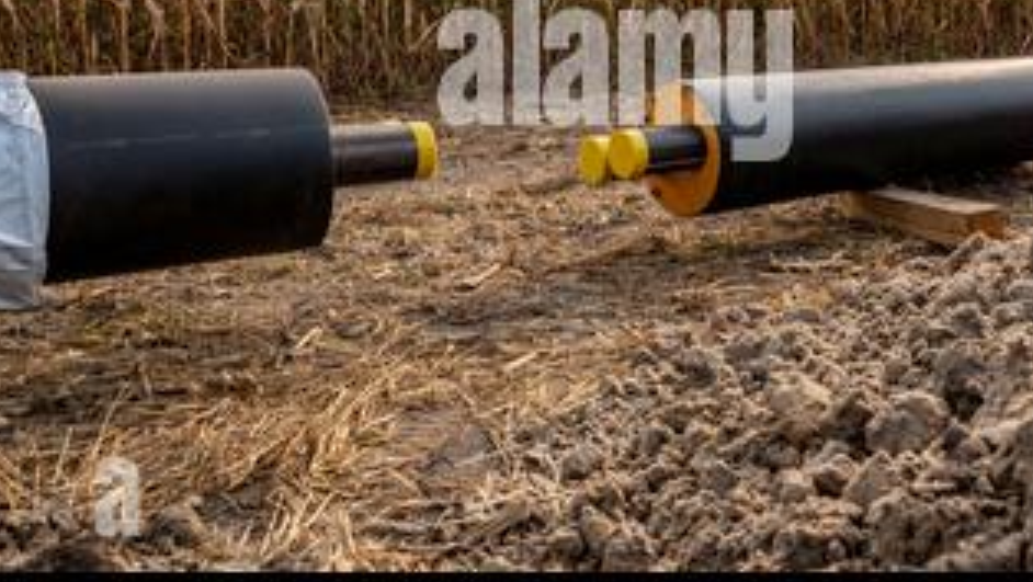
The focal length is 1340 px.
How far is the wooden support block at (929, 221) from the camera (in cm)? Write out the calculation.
Endpoints: (850, 203), (1008, 229)
Physical size ≈ 37.5 cm
Apparent size = √((1008 - 850)² + (229 - 203)²) = 160 px
Distance from the camera = focal length · physical size / apparent size = 1340 · 37.5 / 160 = 314.1 cm
